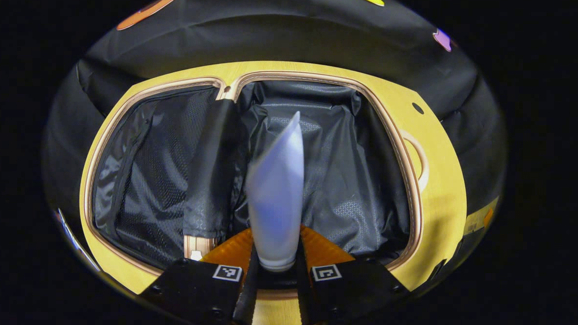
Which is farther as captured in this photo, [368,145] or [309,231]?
[368,145]

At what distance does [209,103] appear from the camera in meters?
0.181

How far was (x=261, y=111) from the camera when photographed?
0.733 feet

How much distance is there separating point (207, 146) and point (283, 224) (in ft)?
0.352

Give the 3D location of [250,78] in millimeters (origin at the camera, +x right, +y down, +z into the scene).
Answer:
(-56, -144, 195)

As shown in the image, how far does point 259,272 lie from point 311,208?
0.375 feet

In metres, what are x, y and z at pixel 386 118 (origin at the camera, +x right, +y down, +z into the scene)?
(0.142, -0.071, 0.182)

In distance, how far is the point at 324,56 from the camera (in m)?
0.325

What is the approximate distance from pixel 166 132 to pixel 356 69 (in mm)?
521

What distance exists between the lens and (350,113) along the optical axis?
248 mm

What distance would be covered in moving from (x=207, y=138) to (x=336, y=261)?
0.536 ft

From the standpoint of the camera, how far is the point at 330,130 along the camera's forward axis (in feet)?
0.751

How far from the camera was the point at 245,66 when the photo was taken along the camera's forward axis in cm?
31.2

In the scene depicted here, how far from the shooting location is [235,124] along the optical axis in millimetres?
171

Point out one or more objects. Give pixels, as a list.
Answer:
- tube (277, 199)

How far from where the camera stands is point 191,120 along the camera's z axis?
170 millimetres

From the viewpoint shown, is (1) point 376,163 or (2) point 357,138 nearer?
(1) point 376,163

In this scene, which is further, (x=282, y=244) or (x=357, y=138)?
(x=357, y=138)
